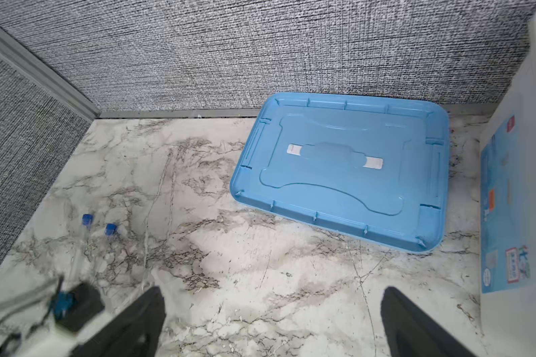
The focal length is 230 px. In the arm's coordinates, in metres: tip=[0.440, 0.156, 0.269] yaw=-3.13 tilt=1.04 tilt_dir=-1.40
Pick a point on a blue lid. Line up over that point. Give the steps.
Blue lid: at (344, 160)
Where the gripper would land: (319, 314)
Error right in the picture ~ 0.066 m
Error up in the picture ~ 0.211 m
Picture right, in the arm's axes = (cos(yaw), sin(yaw)) = (cos(-3.13), sin(-3.13)) = (-1.000, -0.012)
Picture up, in the arm's axes = (-sin(yaw), cos(yaw)) = (0.012, -1.000)
Move = error right * picture right + error up * picture up = 0.066 * (-1.000, -0.012) + 0.211 * (0.012, -1.000) = (-0.063, -0.212) m
New position = tip + move = (0.440, 0.156) + (-0.063, -0.212) = (0.377, -0.056) m
Length of the move = sqrt((-0.063)**2 + (-0.212)**2) = 0.221 m
Lined up to begin with (within 0.02 m)? 0.221 >= 0.02, so no
